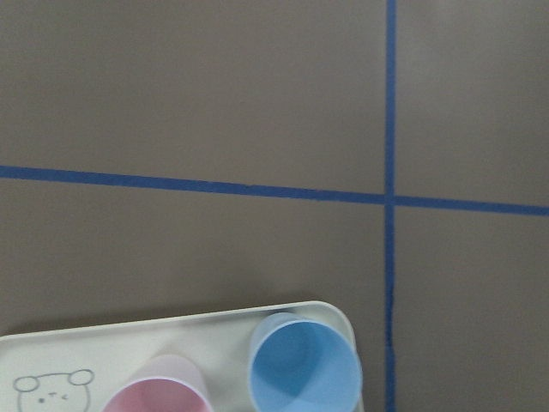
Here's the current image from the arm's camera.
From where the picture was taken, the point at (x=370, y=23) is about 13.3 inches away.
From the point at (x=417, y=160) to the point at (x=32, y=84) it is 12.4 inches.
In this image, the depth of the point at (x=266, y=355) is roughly 12.4 inches.
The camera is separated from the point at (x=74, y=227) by 12.2 inches.
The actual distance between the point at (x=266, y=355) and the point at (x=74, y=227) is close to 7.1 inches.
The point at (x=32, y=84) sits 12.2 inches from the camera.
